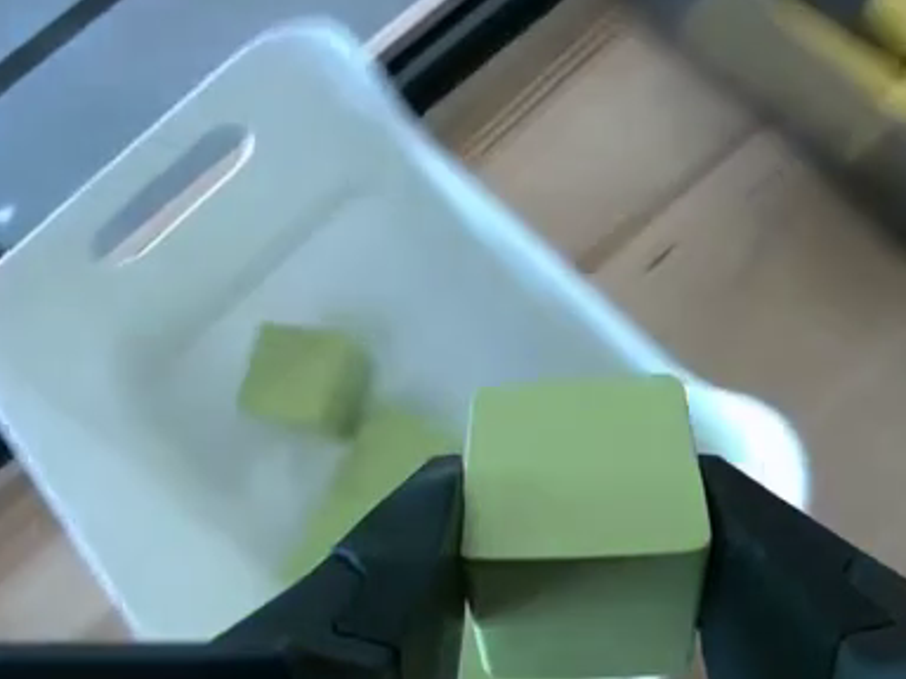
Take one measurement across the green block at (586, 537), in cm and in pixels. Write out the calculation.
True size ≈ 3.9 cm
Opposite edges: (586, 378), (586, 677)
Size in the image = 677 − 378 = 299 px
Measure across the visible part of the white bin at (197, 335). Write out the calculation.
True size ≈ 14.4 cm
Opposite edges: (127, 625), (551, 250)
Size in the image = √((551 − 127)² + (625 − 250)²) = 566 px
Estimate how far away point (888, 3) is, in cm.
25.6
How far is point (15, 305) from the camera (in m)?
0.214
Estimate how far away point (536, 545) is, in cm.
8.7
